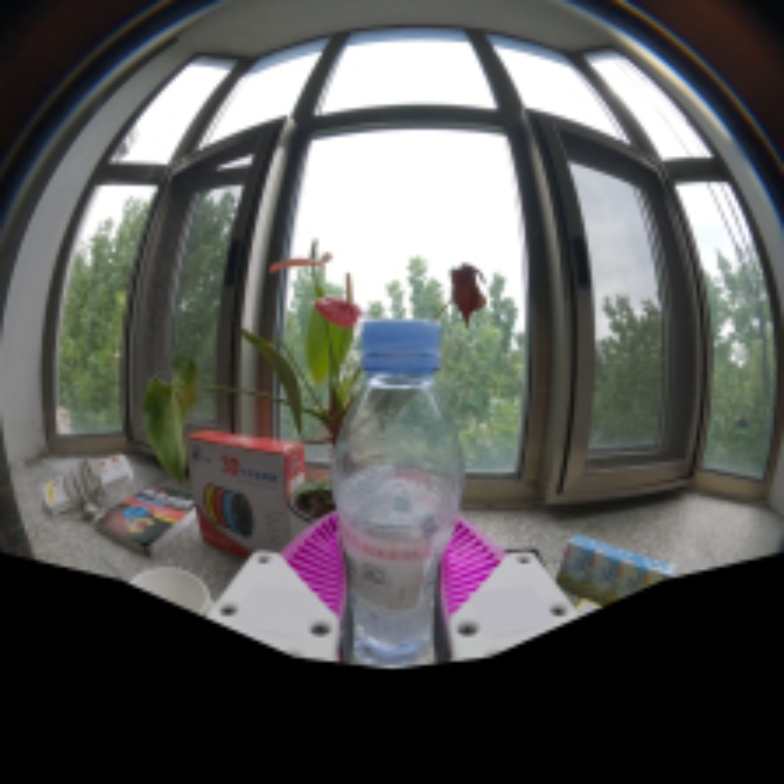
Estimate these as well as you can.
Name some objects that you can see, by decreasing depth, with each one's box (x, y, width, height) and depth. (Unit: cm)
red and white box: [189, 430, 115, 126], 41.0 cm
potted anthurium plant: [144, 245, 342, 277], 33.6 cm
blue and yellow box: [556, 536, 120, 70], 31.7 cm

